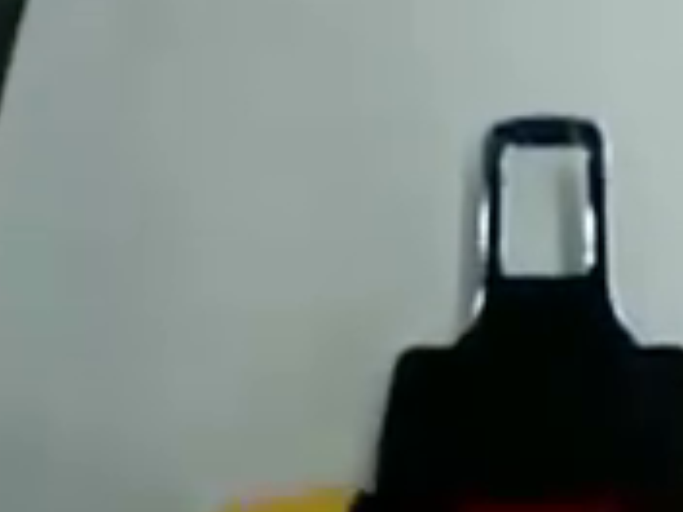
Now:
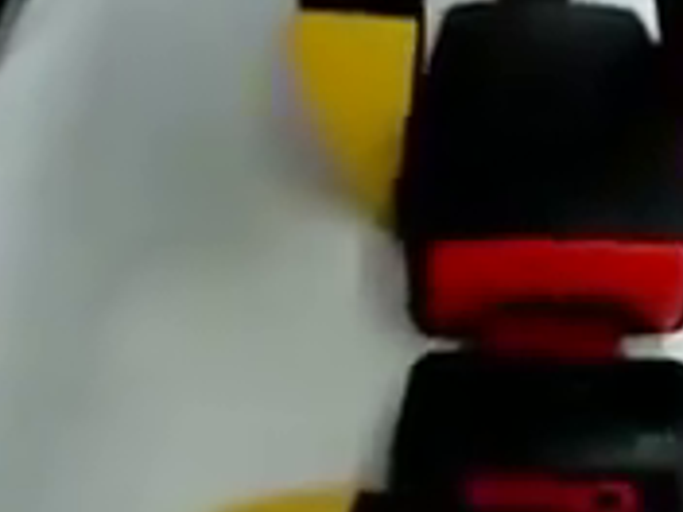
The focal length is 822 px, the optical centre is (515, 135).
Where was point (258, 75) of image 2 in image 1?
out of view
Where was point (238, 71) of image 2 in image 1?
out of view
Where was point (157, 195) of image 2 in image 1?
out of view
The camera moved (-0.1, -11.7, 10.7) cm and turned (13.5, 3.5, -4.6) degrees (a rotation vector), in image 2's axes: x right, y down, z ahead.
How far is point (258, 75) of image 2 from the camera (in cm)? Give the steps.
Same point in image 1: out of view, so can't triangulate
Estimated depth ≈ 18.8 cm
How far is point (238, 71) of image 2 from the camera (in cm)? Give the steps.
Same point in image 1: out of view, so can't triangulate
Estimated depth ≈ 18.9 cm
